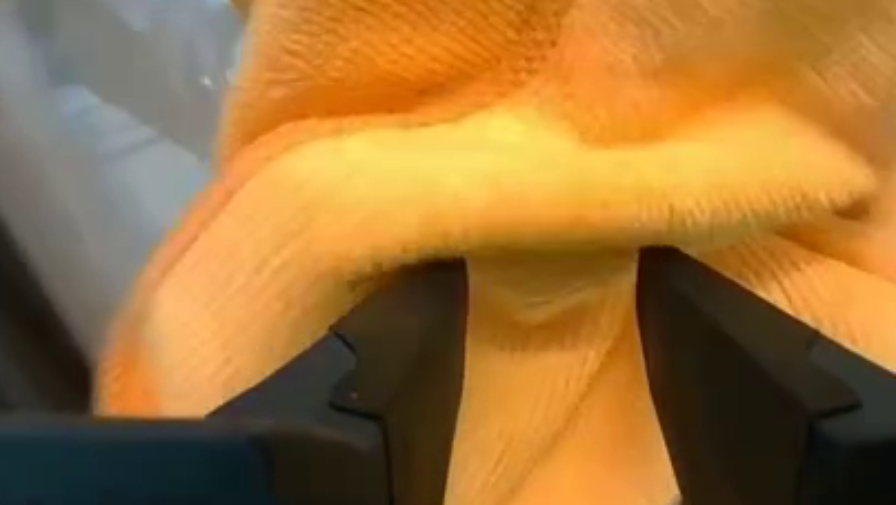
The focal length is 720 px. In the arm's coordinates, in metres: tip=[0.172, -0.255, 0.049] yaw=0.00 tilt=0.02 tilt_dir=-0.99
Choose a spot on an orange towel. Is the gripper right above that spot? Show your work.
Orange towel: pixel (543, 201)
Where the gripper would land: (560, 278)
Error right in the image ≈ -0.003 m
Error up in the image ≈ 0.017 m
Image right, in the arm's axes = (cos(yaw), sin(yaw)) = (cos(0.00), sin(0.00)) = (1.000, 0.000)
Image up, in the arm's axes = (-sin(yaw), cos(yaw)) = (0.000, 1.000)
Move = error right * image right + error up * image up = -0.003 * (1.000, 0.000) + 0.017 * (0.000, 1.000) = (-0.003, 0.017) m
Target = tip + move = (0.172, -0.255) + (-0.003, 0.017) = (0.169, -0.238) m
Length of the move = sqrt((-0.003)^2 + 0.017^2) = 0.017 m
Lined up (within 0.02 m)? 0.017 < 0.02, so yes
